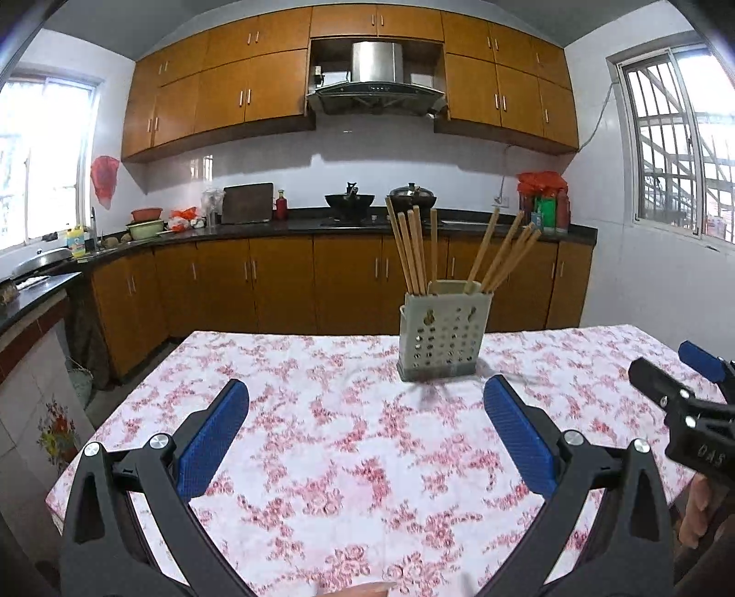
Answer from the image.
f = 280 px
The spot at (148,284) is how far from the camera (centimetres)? Approx. 143.3 centimetres
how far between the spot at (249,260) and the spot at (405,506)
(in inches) Approx. 60.5 inches
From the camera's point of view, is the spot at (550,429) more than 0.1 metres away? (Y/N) N
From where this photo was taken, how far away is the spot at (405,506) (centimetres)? Approx. 21.4 centimetres
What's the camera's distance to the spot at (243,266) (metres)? Approx. 1.522 metres
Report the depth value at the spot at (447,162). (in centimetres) Approx. 188.3 centimetres
